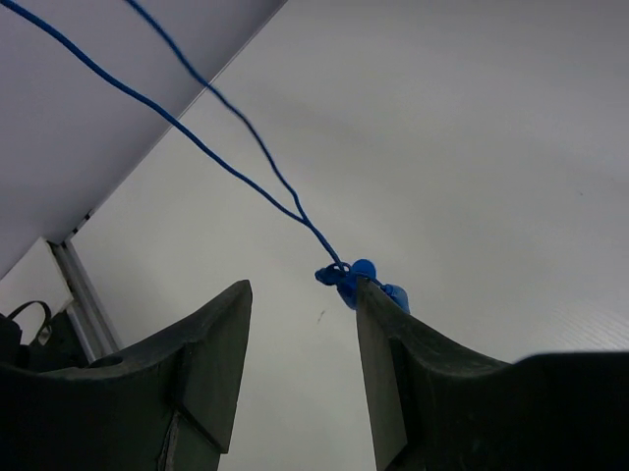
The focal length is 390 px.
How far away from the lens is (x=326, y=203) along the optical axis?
1.354 feet

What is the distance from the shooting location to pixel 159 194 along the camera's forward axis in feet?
1.803

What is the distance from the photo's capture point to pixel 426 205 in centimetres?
36.0

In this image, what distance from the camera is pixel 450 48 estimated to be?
0.433m

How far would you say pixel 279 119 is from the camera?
0.508 metres

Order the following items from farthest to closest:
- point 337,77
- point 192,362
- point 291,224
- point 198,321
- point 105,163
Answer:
point 105,163 → point 337,77 → point 291,224 → point 198,321 → point 192,362

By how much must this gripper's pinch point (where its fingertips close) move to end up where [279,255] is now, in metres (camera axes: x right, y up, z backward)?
(-0.034, 0.001, -0.260)

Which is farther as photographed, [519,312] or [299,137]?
[299,137]

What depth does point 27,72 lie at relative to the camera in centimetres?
52.5

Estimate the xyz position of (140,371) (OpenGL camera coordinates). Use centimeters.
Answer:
(-2.9, -2.2, -6.4)

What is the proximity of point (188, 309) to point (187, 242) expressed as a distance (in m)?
0.091

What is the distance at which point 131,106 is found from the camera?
627 mm

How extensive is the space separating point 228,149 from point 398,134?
0.236m

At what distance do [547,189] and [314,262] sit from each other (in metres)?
0.215

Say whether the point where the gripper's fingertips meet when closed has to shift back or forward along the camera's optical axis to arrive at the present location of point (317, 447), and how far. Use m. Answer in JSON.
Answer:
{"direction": "forward", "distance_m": 0.158}

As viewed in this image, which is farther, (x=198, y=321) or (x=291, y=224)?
(x=291, y=224)

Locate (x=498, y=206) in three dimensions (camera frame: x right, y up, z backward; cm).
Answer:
(15.6, 2.7, -33.0)

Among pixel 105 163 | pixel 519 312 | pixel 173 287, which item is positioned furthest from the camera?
pixel 105 163

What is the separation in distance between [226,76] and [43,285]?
0.420m

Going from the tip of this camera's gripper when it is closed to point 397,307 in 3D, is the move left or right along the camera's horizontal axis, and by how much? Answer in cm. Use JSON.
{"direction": "right", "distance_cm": 2.9}

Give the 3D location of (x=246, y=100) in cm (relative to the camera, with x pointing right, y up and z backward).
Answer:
(-10.1, 19.9, -55.9)

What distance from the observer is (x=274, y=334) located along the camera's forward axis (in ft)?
1.215

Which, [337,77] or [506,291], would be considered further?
[337,77]

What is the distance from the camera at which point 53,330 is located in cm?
50.5

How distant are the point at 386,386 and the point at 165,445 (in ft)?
0.155

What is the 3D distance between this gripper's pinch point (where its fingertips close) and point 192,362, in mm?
72

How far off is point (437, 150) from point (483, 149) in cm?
4.2
